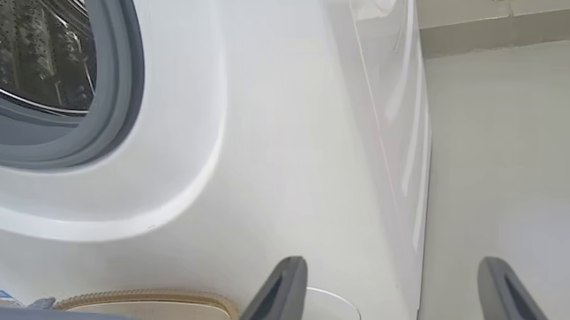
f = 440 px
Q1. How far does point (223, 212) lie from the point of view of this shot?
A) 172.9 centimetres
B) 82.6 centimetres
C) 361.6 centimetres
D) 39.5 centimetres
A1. D

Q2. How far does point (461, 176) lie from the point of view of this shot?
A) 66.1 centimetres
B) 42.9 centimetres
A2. A

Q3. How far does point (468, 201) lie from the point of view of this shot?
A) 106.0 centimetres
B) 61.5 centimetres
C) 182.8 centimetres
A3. B

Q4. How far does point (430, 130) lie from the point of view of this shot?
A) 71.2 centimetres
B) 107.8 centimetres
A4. A

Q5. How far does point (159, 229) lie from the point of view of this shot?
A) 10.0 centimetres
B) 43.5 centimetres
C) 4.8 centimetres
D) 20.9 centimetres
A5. B

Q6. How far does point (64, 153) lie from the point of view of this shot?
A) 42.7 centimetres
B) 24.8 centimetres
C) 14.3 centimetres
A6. A

